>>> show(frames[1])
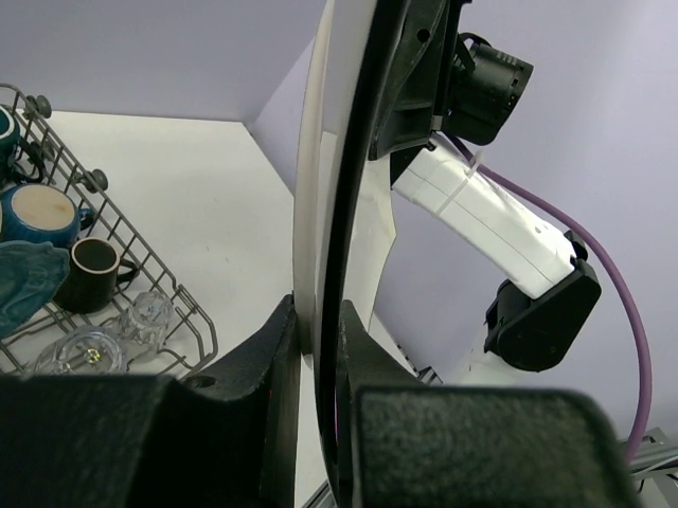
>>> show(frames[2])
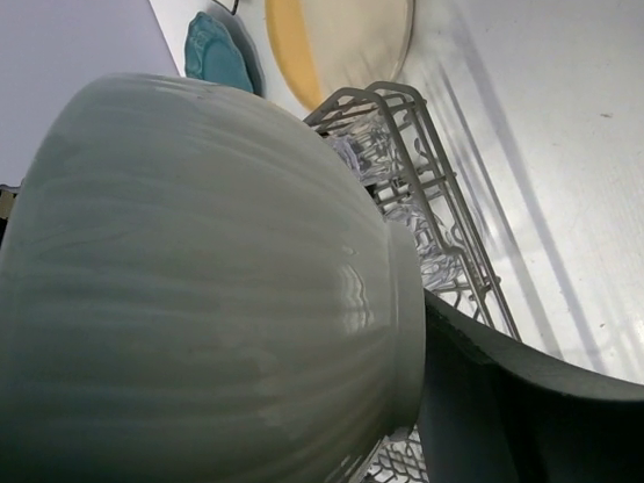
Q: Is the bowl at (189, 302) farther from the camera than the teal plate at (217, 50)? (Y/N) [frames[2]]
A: N
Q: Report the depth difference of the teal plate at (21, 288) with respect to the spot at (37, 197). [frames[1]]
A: -0.08 m
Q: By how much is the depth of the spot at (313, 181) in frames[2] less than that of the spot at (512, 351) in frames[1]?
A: 0.34 m
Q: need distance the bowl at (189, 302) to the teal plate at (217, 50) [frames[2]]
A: 0.63 m
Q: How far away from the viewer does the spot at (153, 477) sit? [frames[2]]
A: 0.06 m
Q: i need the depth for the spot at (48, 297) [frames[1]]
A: 0.42 m
